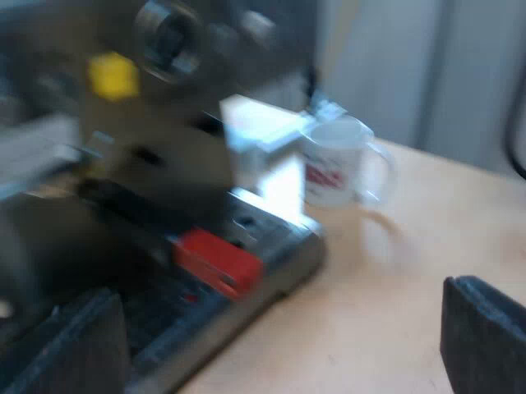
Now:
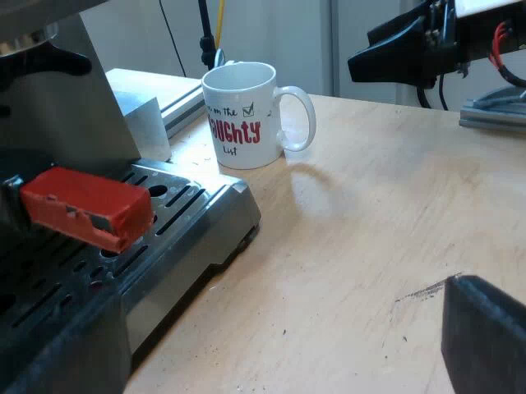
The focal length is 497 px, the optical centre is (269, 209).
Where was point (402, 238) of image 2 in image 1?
hidden
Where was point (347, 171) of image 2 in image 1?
[413, 225]
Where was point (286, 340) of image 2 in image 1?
[331, 367]
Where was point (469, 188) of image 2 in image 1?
[522, 264]
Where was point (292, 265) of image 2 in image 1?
[347, 303]
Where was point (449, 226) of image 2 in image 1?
hidden
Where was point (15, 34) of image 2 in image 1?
[177, 114]
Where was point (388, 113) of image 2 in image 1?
[464, 175]
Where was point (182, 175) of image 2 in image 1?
[269, 208]
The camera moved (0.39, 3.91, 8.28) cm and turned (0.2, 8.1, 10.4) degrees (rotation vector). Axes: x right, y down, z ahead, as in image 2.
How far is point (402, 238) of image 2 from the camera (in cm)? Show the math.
Match in image 1: hidden, so can't triangulate
Depth ≈ 43.8 cm
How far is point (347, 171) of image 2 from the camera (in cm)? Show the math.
Match in image 1: (413, 225)
Lens distortion: small
With the camera's turn undone = (413, 225) rotated by (-0.2, -8.1, -10.4) degrees = (340, 207)
Disparity in y = 207 - 171 = 36 px
Pixels from centre = 207 - 209 = -2 px
Depth = (focal length · move down - pixels from centre · move ahead) / disparity = (497 · 3.91 - (-2) · 8.28) / 36 = (1943.27 - (-16.56)) / 36 = 1959.83 / 36 = 54.4 cm
